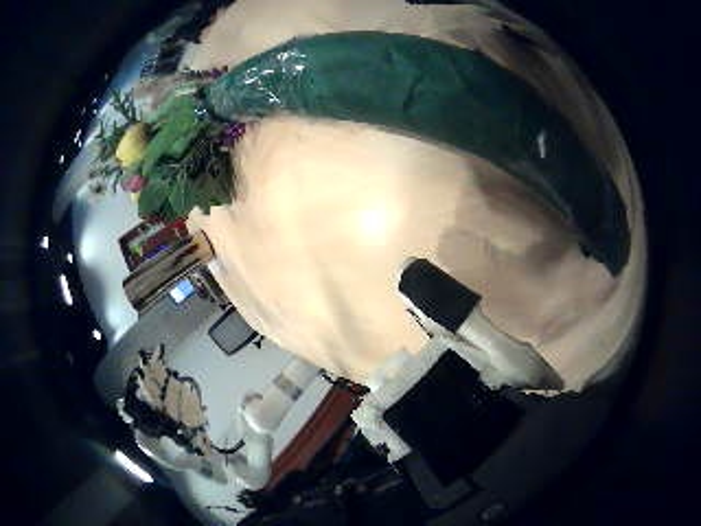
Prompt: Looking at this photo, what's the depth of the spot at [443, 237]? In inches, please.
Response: 3.4 in

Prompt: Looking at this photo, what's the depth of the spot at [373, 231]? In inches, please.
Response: 4.3 in

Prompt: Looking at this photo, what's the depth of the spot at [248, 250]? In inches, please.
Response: 9.4 in

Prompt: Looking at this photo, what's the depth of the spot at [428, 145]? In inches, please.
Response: 2.6 in

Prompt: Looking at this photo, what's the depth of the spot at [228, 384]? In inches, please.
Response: 58.2 in

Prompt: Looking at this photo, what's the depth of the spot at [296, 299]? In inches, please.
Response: 9.0 in

